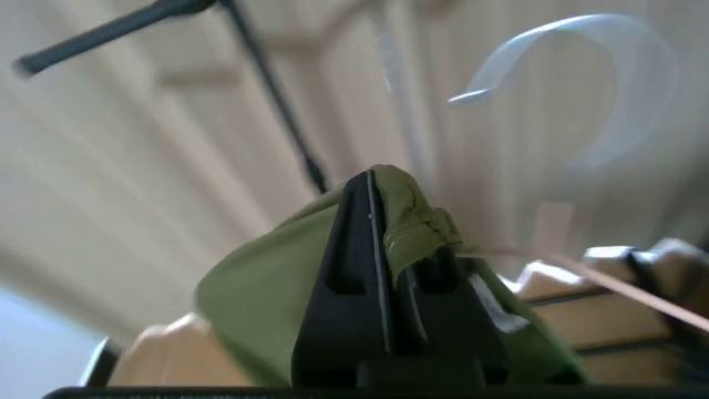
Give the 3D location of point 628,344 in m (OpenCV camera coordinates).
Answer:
(0.777, 0.416, 1.008)

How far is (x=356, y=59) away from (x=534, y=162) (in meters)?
0.505

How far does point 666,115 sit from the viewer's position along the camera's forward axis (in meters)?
0.779

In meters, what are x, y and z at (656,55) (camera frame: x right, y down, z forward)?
(0.576, -0.268, 0.683)

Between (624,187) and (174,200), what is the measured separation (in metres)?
1.171

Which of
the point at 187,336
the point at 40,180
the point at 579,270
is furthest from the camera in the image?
the point at 187,336

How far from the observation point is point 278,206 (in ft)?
3.159

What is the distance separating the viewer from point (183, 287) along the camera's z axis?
1.222m

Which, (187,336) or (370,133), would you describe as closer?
(370,133)

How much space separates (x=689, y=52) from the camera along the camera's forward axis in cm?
67.9

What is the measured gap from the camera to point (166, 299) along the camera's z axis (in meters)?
1.278

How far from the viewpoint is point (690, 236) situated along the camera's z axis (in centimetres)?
106.4

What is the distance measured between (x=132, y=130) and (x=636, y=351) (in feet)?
4.597

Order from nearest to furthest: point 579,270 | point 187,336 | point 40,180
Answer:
1. point 40,180
2. point 579,270
3. point 187,336

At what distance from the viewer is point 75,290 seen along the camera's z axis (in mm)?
1245

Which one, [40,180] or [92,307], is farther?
[92,307]

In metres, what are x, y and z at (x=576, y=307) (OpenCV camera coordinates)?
(0.698, 0.346, 1.118)

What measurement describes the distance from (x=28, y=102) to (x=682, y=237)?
5.594 ft

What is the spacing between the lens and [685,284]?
1067 millimetres

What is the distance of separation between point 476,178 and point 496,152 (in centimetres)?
9.4

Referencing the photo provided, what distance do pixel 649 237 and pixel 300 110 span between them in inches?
43.81

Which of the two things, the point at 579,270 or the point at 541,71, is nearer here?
the point at 541,71

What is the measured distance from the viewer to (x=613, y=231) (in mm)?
1078
